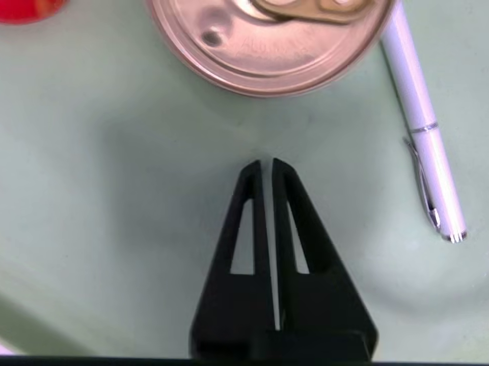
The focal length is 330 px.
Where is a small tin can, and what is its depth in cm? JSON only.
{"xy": [266, 54], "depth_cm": 8.9}
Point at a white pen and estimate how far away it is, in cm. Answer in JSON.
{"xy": [435, 184], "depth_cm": 12.8}
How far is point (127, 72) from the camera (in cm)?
12.0
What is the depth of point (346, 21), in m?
0.086
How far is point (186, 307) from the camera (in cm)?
13.9
